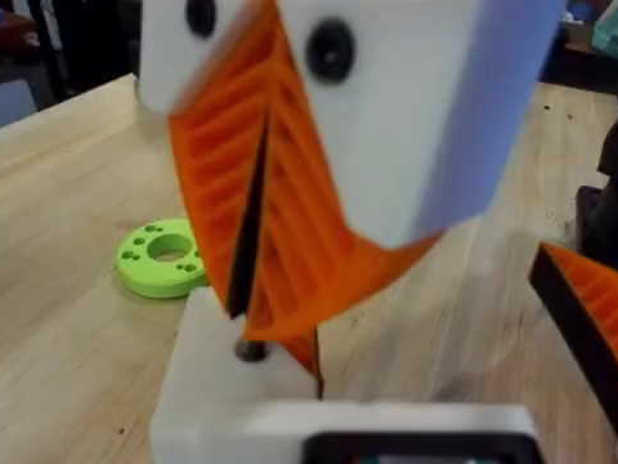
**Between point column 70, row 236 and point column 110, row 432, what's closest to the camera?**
point column 110, row 432

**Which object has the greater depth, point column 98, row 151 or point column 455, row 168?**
point column 98, row 151

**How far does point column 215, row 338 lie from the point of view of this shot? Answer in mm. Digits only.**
120

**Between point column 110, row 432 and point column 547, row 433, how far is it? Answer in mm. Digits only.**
283

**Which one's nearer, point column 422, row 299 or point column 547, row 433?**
point column 547, row 433

